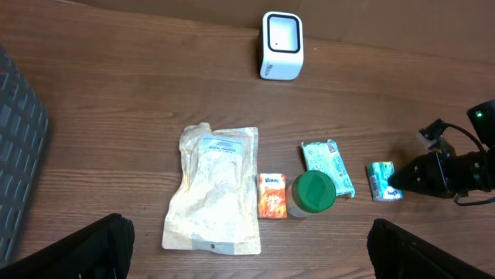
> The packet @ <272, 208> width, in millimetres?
roughly 46mm
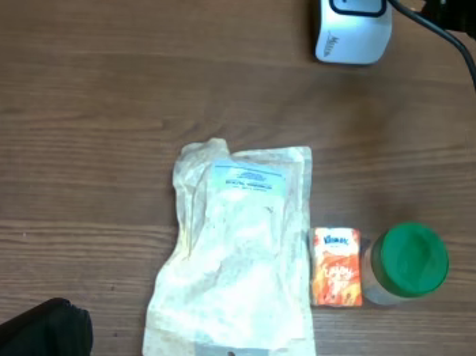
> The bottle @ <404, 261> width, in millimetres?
roughly 81mm
